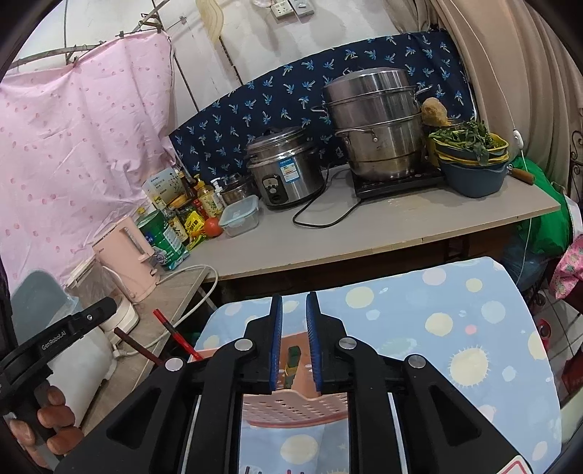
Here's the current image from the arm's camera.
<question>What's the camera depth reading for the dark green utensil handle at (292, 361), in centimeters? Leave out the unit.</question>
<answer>24.3</answer>
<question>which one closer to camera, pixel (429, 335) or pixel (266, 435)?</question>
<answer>pixel (266, 435)</answer>
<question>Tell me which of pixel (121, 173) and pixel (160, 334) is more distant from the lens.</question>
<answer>pixel (121, 173)</answer>
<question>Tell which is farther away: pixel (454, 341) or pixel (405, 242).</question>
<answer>pixel (405, 242)</answer>
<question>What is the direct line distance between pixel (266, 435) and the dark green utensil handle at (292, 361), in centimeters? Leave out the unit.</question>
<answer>14.9</answer>
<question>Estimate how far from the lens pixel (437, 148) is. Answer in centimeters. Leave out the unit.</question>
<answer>49.0</answer>
